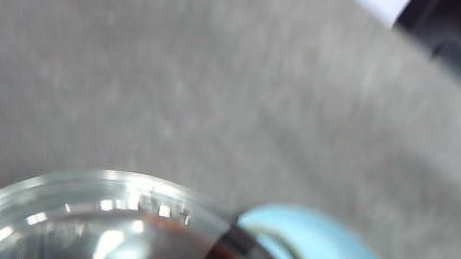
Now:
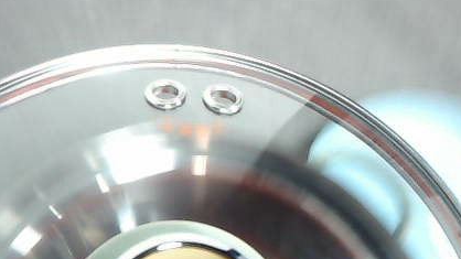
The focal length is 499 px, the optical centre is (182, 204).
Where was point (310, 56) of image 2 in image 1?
[230, 163]
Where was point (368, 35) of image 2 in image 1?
[275, 158]
